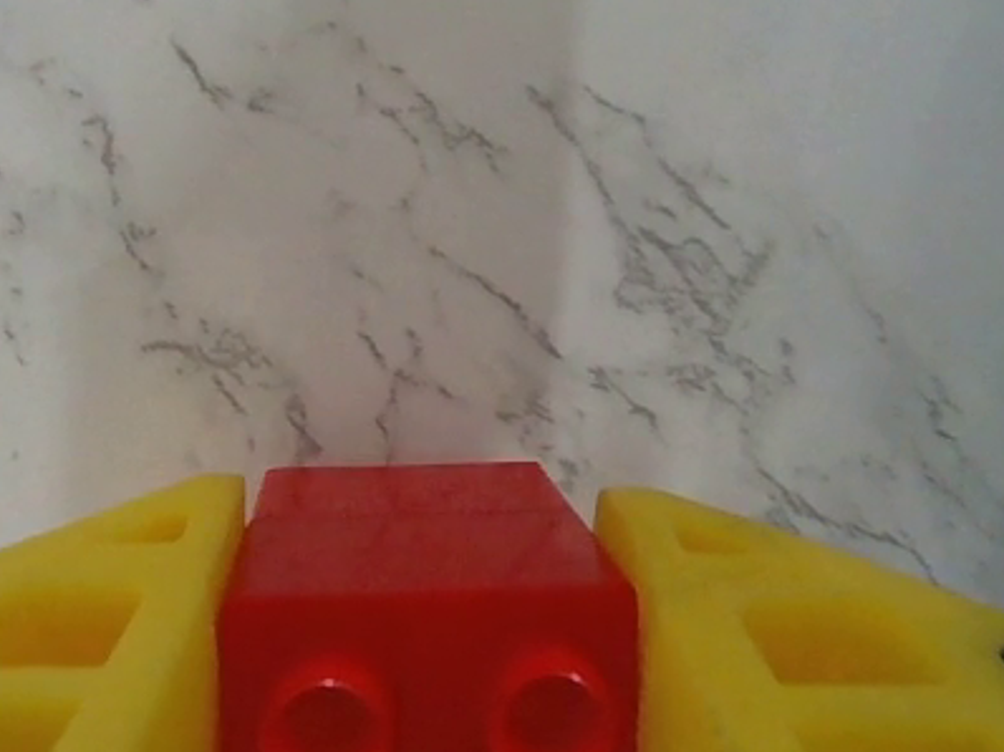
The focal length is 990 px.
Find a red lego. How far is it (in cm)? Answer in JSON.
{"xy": [427, 654], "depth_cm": 7.7}
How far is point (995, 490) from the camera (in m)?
0.13
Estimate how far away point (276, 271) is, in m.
0.12
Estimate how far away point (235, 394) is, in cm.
11.7
